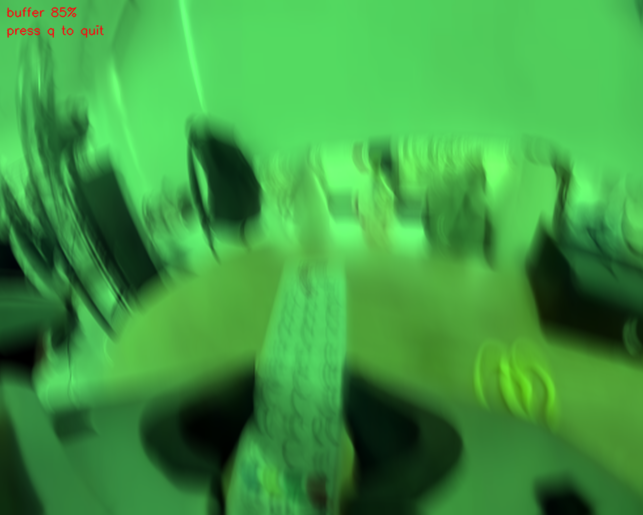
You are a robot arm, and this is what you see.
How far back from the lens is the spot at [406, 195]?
It's 29.9 inches away.
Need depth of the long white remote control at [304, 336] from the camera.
Looks like 4.1 inches.
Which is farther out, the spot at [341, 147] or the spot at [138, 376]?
The spot at [341, 147], I'd say.
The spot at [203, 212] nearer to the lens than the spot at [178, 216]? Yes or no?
Yes.
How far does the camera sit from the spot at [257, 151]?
Estimated at 31.3 inches.
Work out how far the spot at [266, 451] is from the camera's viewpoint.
2.7 inches.
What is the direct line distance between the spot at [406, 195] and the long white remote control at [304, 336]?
They're about 31.4 inches apart.
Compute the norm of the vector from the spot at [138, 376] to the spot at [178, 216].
That's roughly 62.3 inches.
